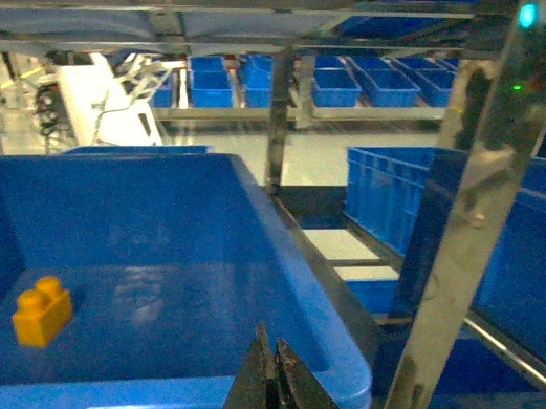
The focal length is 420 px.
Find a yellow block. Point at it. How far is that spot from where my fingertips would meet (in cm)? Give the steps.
Where the fingertips would meet: pixel (265, 357), depth ≈ 10.0 cm
Yellow block: pixel (41, 310), depth ≈ 45.9 cm
Ahead = object depth - fingertip depth = 45.9 - 10.0 = 35.9 cm
Right of the fingertips ≈ -21.2 cm
Down from the fingertips ≈ 3.1 cm
Straight-line distance = √(ahead² + right² + down²) = √(35.9² + (-21.2)² + 3.1²) = 41.8 cm
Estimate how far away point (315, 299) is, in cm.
23.7
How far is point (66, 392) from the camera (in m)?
0.164
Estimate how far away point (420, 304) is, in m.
0.298
